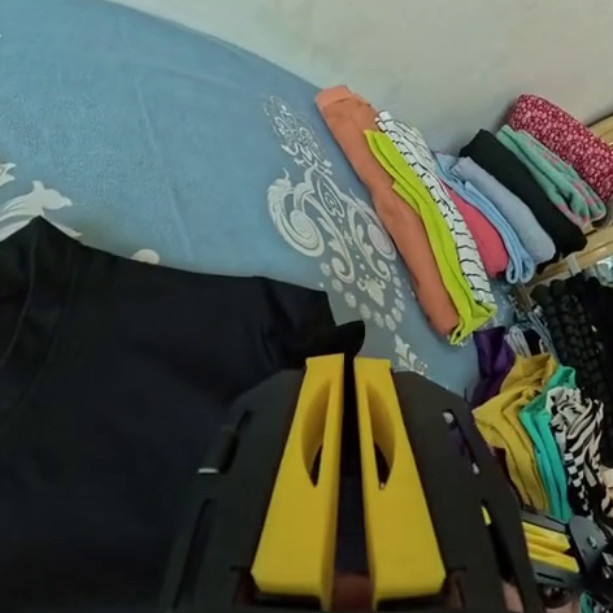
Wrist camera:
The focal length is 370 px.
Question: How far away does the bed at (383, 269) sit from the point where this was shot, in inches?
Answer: That's 20.7 in.

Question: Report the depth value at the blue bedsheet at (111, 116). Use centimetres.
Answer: That's 29.8 cm.

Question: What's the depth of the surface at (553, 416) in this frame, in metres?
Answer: Roughly 0.432 m.

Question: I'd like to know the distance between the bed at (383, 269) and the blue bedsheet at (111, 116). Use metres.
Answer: 0.394 m or so.

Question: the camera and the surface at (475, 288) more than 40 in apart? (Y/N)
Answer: N.

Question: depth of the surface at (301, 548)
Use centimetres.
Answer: Around 5.9 cm.

